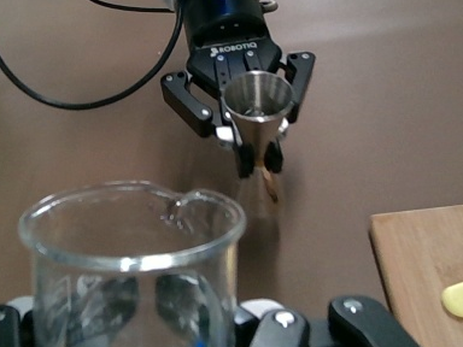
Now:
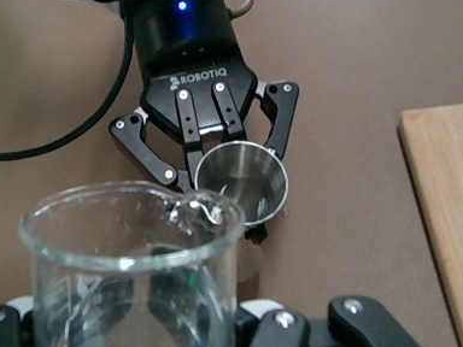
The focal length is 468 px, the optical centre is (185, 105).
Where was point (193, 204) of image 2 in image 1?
moved
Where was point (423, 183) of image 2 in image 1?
[395, 292]
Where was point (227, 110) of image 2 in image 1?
moved
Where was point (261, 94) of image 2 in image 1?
moved
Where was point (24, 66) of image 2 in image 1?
[4, 160]
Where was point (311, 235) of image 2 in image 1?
out of view
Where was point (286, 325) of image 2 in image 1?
on the gripper
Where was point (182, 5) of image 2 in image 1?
moved
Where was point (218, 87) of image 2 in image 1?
moved
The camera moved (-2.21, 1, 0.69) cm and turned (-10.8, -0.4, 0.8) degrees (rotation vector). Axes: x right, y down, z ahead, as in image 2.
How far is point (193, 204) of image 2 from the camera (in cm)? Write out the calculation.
In image 1: it moved, so can't triangulate
Depth by eye ≈ 14.5 cm
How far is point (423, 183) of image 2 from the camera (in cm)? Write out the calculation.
In image 1: (395, 292)
Lens distortion: small
With the camera's turn undone = (395, 292) rotated by (10.8, 0.4, -0.8) degrees = (389, 193)
Parallax in x = 389 - 423 = -34 px
Pixels from centre = 389 - 185 = 204 px
Depth = (focal length · move right - pixels from centre · move ahead) / parallax = (468 · (-2.21) - 204 · 0.69) / (-34) = (-1034.28 - 140.76) / (-34) = -1175.04 / (-34) = 34.6 cm
